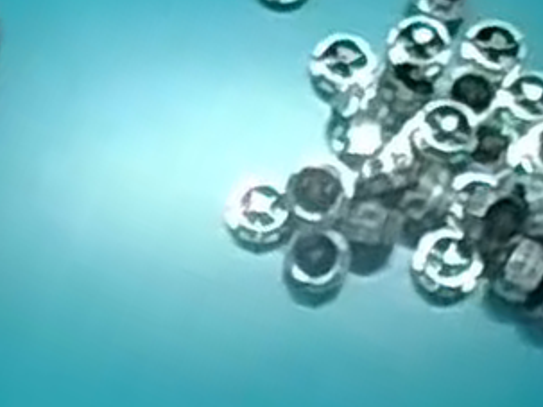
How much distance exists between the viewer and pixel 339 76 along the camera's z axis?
0.575 m

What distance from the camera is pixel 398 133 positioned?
0.564m

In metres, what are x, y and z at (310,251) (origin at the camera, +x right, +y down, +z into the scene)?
(0.016, 0.019, 0.547)

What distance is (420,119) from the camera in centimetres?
56.3

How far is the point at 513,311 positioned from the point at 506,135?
72mm

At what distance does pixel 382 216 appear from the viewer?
21.83 inches

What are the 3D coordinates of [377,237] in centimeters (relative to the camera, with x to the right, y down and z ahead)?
(4.2, 1.3, 55.0)

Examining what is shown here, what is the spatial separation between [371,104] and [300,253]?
0.234ft

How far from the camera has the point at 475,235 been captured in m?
0.549

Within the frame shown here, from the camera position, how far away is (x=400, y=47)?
58.6 cm

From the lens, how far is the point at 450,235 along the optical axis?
55.4 centimetres

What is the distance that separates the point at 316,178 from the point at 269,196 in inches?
0.83

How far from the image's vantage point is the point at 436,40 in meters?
0.590

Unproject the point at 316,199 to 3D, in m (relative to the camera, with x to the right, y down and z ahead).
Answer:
(0.018, -0.001, 0.544)

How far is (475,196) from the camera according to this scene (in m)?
0.560
